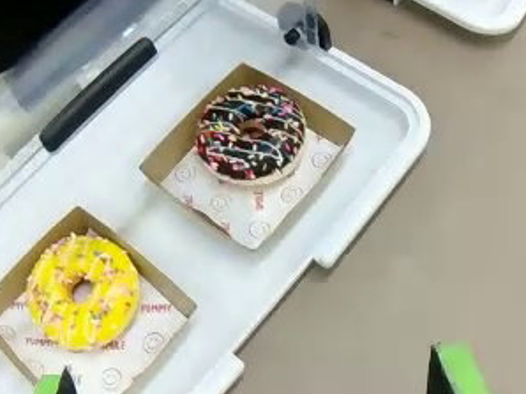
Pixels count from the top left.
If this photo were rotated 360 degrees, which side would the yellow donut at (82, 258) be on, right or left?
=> left
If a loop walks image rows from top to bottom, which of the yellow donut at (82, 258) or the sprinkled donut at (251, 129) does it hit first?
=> the sprinkled donut
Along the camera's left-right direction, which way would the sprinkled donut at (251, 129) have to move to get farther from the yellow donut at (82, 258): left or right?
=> right
